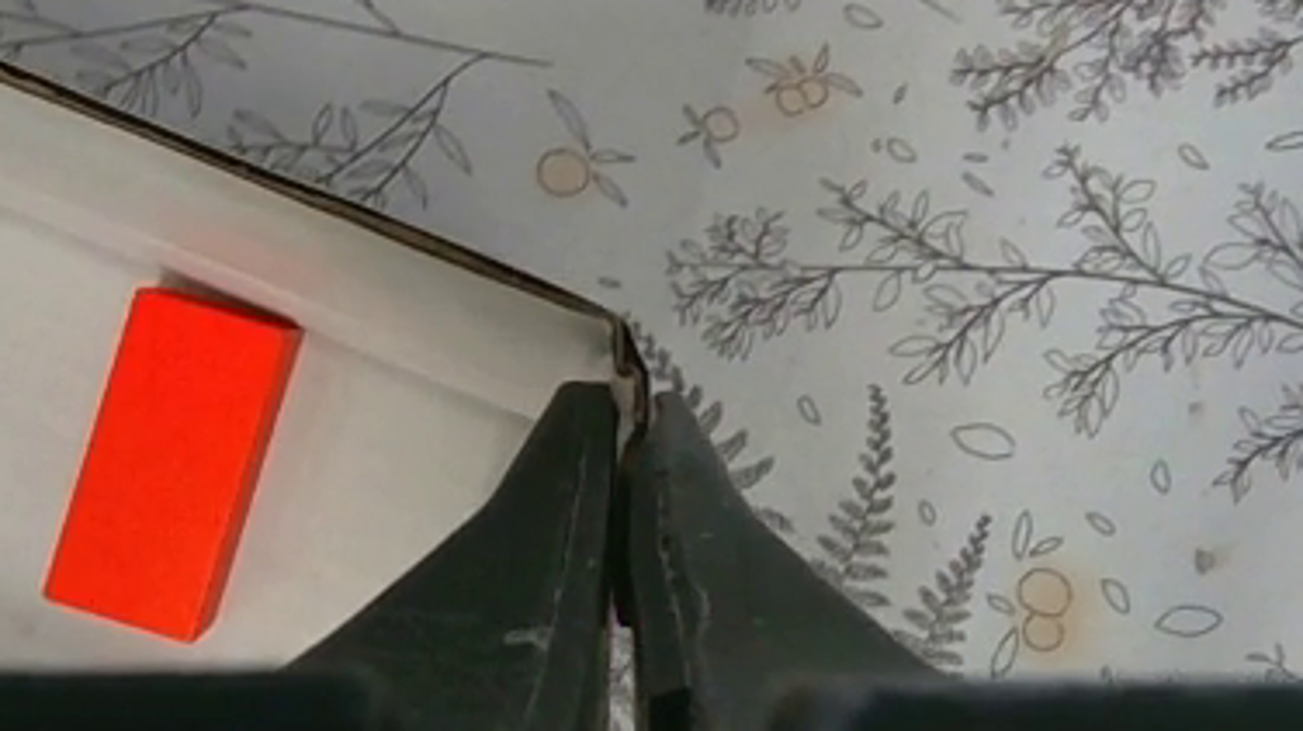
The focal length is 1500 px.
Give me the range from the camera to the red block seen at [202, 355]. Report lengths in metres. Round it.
About 0.23 metres
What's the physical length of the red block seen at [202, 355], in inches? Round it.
About 2 inches
